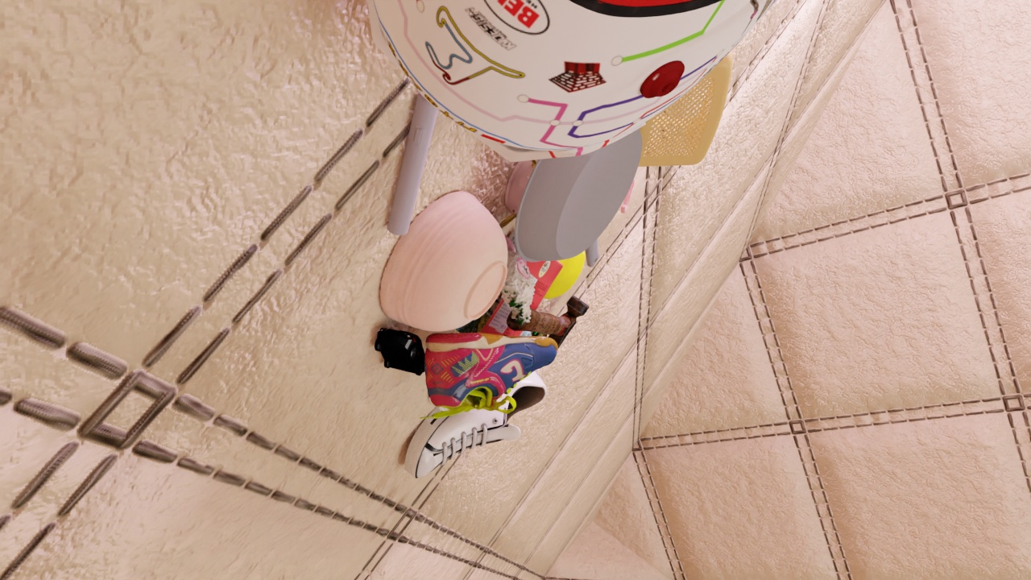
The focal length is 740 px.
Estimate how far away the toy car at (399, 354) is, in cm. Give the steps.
Endpoints: (375, 350), (424, 350)
True span: about 5.2 cm
Span in pixels = 424 - 375 = 49 px
Distance from the camera = focal length * true span / span in pixels = 740 * 5.2 / 49 = 78.5 cm
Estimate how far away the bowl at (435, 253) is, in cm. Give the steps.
Endpoints: (444, 194), (444, 332)
True span: about 14.0 cm
Span in pixels = 332 - 194 = 138 px
Distance from the camera = focal length * true span / span in pixels = 740 * 14.0 / 138 = 75.1 cm
